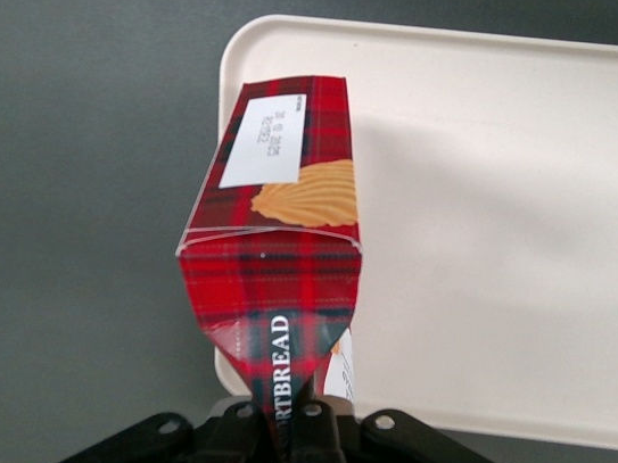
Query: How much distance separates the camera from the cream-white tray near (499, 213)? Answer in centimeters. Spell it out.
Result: Twenty-nine centimetres.
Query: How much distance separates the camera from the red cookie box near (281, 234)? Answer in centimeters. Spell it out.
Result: Ten centimetres.
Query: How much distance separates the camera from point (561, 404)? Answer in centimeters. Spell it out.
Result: Thirty-two centimetres.
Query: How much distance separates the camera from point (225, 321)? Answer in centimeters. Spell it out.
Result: Eleven centimetres.
